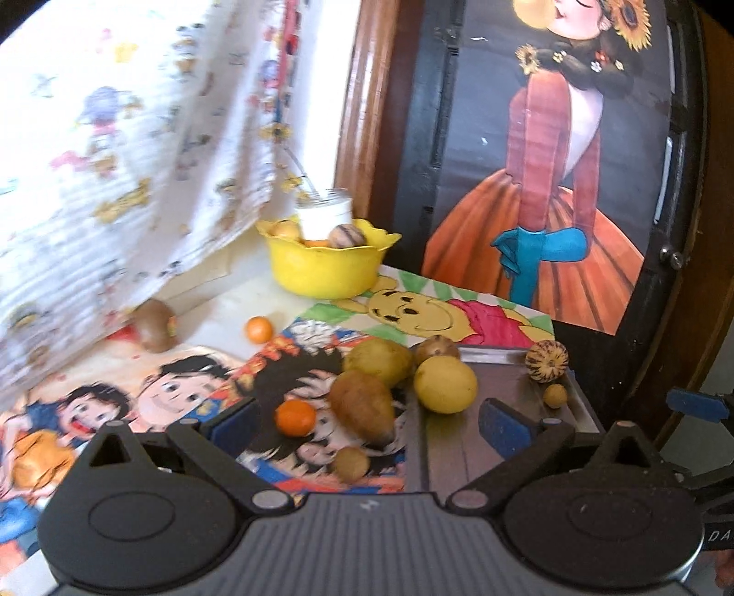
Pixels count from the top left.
estimated depth of the brown oval fruit at (x=363, y=408) = 26 centimeters
camera-to-hanging patterned cloth at (x=115, y=161) distance = 21 centimeters
the small orange at (x=259, y=329) camera distance = 38 centimeters
depth of the kiwi at (x=156, y=326) = 32 centimeters
camera proximity the point at (x=147, y=444) vs the yellow bowl at (x=326, y=271) = The point at (x=147, y=444)
the small orange at (x=259, y=329) to the hanging patterned cloth at (x=115, y=161) dist = 24 centimeters
the yellow bowl at (x=326, y=271) / the kiwi at (x=156, y=326) distance = 24 centimeters
estimated 3D distance, the brown oval fruit at (x=363, y=408) to the point at (x=147, y=444) = 19 centimeters
